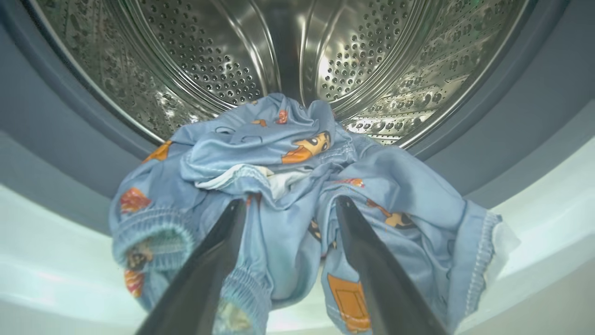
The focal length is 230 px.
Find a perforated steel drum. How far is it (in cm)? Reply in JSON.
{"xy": [174, 59], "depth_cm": 39.0}
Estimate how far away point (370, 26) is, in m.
0.388
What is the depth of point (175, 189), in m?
0.124
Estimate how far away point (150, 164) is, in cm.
13.0
